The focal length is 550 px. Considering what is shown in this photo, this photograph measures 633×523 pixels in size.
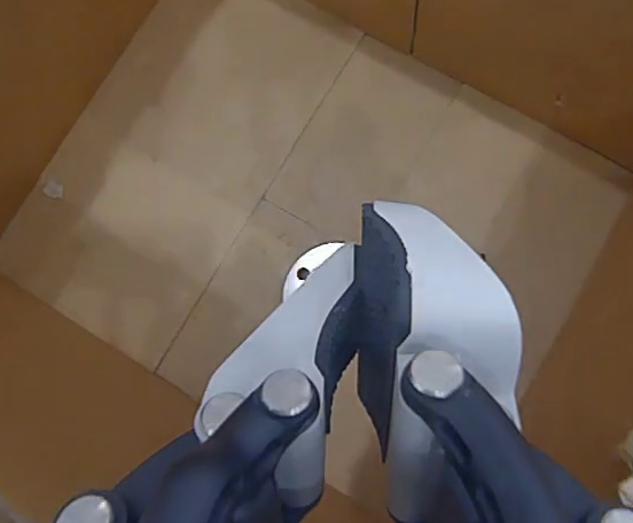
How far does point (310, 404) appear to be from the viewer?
3.38 inches

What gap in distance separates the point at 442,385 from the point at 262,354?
0.032 metres

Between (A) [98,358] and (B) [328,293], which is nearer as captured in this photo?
(B) [328,293]

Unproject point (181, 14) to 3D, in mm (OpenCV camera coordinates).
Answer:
(-79, -142, 318)

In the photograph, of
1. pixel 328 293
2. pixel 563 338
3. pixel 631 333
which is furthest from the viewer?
pixel 563 338

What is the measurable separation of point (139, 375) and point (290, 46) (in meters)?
0.194

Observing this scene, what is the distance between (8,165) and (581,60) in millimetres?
280

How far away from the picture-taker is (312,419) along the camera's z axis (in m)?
0.087

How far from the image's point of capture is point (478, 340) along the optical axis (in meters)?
0.095

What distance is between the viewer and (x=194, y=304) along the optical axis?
30.1 centimetres

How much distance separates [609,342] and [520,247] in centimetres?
8.4

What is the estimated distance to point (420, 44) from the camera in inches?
11.06

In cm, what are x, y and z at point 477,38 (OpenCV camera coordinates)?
(7.2, -10.3, 24.5)

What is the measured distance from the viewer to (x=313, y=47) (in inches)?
12.06

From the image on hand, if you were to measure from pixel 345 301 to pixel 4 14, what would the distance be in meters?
0.219

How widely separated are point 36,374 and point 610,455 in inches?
8.23

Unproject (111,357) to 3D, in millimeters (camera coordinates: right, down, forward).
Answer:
(-104, 48, 288)

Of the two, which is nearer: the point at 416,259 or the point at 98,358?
the point at 416,259

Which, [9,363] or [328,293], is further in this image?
[9,363]

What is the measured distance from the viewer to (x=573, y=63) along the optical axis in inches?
8.65

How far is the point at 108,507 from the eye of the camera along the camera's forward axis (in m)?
0.075

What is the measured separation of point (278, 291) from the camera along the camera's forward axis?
0.973 ft

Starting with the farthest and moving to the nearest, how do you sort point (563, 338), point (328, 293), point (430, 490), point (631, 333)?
point (563, 338), point (631, 333), point (328, 293), point (430, 490)
